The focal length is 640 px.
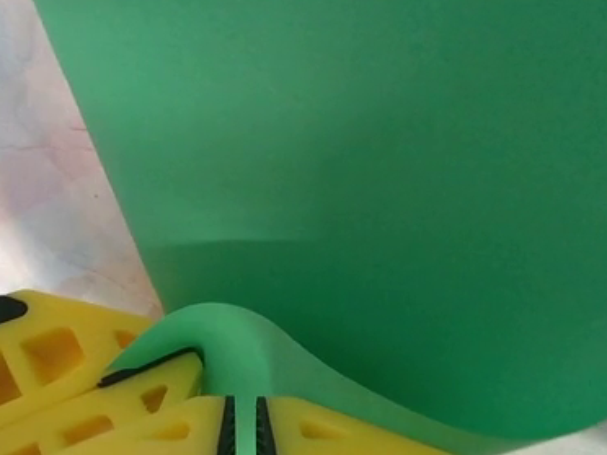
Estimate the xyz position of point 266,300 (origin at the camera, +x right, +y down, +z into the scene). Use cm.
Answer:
(-0.7, 1.3, 11.5)

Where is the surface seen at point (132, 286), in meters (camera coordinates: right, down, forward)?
(-0.040, 0.014, 0.148)

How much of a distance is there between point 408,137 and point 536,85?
1.7cm

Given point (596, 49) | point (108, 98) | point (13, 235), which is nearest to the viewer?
point (596, 49)

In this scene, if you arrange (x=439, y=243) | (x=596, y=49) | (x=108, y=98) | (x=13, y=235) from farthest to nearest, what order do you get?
(x=13, y=235) → (x=108, y=98) → (x=439, y=243) → (x=596, y=49)

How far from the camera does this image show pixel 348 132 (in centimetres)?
8.4

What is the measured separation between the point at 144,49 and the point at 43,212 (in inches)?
2.88

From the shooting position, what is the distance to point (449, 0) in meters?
0.068

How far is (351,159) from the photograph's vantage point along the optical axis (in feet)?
0.284

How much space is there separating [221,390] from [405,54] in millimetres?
69

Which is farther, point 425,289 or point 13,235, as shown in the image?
point 13,235

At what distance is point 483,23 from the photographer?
6.8 cm

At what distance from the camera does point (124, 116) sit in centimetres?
11.3

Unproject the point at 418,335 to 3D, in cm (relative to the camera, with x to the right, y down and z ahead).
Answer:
(1.7, 1.6, 9.7)

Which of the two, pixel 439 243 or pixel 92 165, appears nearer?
pixel 439 243

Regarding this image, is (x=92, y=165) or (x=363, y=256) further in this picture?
(x=92, y=165)

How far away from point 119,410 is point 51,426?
0.012 metres

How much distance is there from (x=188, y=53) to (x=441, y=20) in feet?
0.133

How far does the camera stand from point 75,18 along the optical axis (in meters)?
0.106

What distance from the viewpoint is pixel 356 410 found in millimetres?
103

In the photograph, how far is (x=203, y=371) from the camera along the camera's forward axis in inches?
4.64

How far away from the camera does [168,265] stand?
130 millimetres

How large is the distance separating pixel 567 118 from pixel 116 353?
0.091 metres
